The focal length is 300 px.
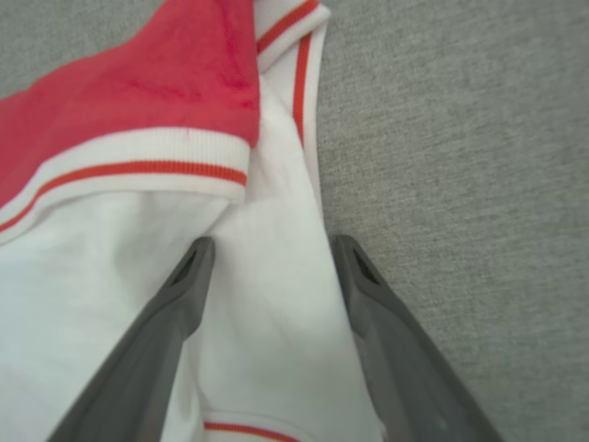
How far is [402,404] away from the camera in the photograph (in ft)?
0.207

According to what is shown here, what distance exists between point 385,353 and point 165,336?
0.164 feet

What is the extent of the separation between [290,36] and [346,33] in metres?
0.019

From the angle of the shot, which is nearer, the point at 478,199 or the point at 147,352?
the point at 147,352

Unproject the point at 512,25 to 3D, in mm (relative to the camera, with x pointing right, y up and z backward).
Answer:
(65, 58, -94)

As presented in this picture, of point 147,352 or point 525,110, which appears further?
point 525,110

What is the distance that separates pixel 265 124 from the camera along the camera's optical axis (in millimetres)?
94

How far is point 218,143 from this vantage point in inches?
3.19

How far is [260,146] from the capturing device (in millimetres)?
95

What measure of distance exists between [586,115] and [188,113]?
0.112m

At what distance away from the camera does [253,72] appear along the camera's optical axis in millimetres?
89

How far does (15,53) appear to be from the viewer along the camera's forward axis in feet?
0.387

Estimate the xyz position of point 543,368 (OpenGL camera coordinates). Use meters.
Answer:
(0.072, -0.043, -0.093)

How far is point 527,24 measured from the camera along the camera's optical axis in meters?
0.093

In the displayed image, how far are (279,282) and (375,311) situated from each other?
32 millimetres

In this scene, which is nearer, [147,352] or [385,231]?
[147,352]

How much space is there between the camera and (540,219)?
9.2 cm

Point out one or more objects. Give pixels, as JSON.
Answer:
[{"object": "white sleeve fabric", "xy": [115, 294]}]
